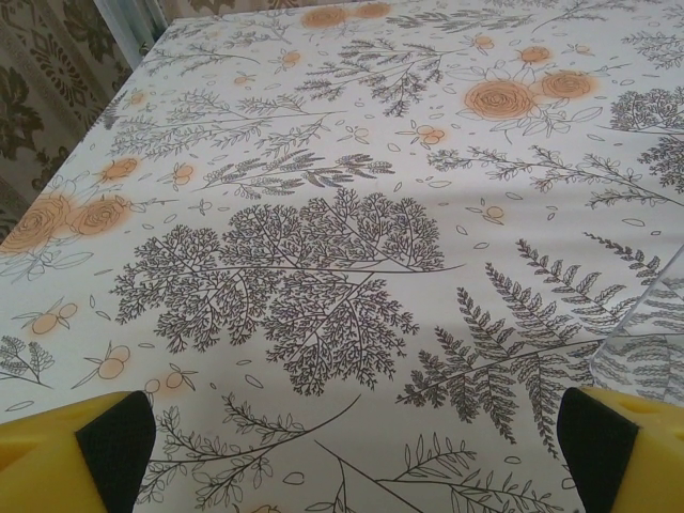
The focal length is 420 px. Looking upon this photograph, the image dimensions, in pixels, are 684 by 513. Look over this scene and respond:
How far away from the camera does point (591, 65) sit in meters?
0.258

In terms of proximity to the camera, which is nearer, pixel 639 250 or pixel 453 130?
pixel 639 250

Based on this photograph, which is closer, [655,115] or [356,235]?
[356,235]

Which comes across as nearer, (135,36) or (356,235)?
(356,235)

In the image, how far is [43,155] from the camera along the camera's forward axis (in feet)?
1.079

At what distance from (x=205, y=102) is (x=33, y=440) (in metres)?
0.265

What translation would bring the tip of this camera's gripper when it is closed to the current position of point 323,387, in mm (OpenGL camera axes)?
(-10, -15, -62)

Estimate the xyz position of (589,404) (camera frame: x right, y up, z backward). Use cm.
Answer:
(4.8, -2.9, -8.2)

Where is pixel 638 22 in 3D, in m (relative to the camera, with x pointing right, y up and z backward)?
(0.199, 0.159, -0.280)

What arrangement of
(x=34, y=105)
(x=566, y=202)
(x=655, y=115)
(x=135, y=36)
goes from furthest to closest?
(x=135, y=36), (x=34, y=105), (x=655, y=115), (x=566, y=202)

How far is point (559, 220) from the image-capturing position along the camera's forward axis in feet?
0.619

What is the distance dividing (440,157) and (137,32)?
357mm

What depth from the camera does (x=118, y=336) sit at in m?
0.182

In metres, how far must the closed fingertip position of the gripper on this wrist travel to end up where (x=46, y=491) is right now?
0.057

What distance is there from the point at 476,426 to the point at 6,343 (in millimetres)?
205

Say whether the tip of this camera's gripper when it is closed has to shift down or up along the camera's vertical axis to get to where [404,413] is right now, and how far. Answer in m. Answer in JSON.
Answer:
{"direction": "down", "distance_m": 0.021}

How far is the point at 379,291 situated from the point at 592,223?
0.101 metres

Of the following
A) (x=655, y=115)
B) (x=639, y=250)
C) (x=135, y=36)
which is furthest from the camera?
(x=135, y=36)

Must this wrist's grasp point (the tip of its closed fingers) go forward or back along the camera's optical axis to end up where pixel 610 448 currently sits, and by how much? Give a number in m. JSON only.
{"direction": "back", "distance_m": 0.018}

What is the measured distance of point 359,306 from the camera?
17.5cm

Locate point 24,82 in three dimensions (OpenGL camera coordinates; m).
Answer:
(-0.246, 0.133, -0.316)

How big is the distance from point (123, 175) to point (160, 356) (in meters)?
0.134

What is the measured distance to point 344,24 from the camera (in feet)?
1.104

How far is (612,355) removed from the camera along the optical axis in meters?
0.149

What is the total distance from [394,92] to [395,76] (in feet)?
0.063

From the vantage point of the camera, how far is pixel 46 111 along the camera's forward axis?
0.333m

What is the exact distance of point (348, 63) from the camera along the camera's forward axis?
0.297 meters
